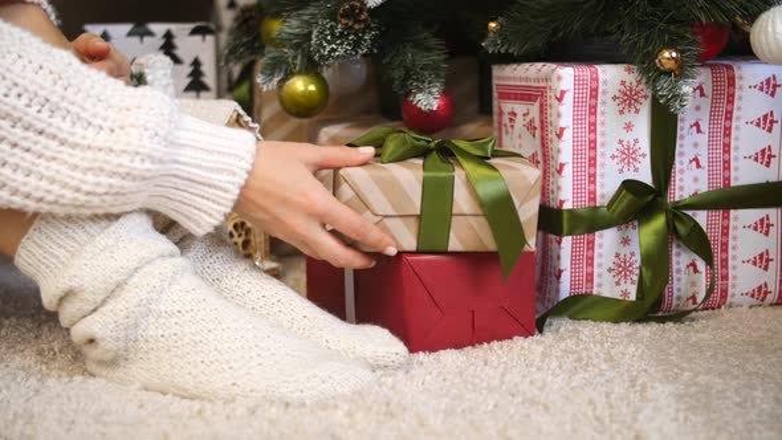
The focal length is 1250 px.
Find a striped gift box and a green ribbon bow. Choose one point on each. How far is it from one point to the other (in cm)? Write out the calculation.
Striped gift box: at (404, 200), depth ≈ 113.4 cm
Green ribbon bow: at (444, 187), depth ≈ 113.6 cm
Offset across the image ≈ 3.8 cm
Depth offset = 113.6 − 113.4 = 0.2 cm
Distance = √(offset across the image² + depth offset²) = √(3.8² + 0.2²) = 3.8 cm
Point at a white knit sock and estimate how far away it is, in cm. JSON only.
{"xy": [167, 317], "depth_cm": 106.2}
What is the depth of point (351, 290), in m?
1.241
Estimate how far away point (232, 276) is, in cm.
116.8
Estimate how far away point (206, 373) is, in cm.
104.2
